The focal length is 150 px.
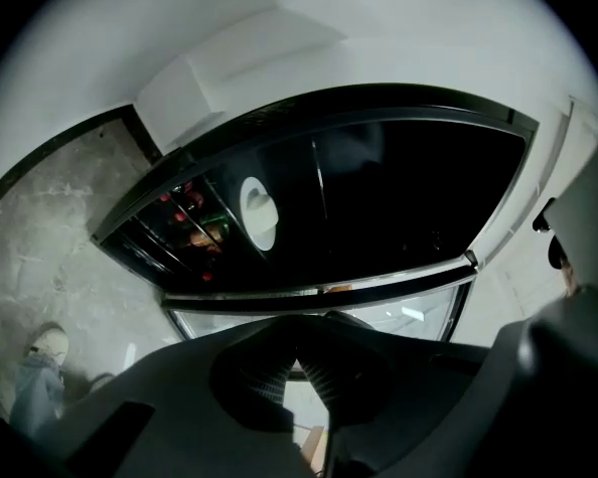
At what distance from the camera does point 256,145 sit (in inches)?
4.89

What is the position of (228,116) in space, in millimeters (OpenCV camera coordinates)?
(-260, -454, 444)

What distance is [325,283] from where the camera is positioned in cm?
35.1

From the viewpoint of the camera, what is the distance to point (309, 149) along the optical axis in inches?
15.58

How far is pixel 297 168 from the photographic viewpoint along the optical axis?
0.432 meters

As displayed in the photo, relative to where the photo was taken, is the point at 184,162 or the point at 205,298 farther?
the point at 205,298

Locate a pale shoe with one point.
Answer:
(45, 337)

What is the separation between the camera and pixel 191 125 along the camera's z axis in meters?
0.392

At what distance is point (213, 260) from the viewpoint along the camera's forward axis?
43.5 cm

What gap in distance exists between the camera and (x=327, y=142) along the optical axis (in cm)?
38.1

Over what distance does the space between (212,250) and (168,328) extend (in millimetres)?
396

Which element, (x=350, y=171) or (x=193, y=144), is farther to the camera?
(x=350, y=171)

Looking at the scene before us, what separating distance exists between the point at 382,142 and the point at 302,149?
0.233 m

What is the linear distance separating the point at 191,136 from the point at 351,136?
0.611 m

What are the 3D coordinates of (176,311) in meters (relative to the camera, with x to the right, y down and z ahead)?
(-0.428, 0.252, 0.416)

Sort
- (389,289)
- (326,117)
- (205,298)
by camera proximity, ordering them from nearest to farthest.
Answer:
(326,117)
(389,289)
(205,298)

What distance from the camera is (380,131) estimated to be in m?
0.348

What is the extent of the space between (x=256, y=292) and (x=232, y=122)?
14.66 inches
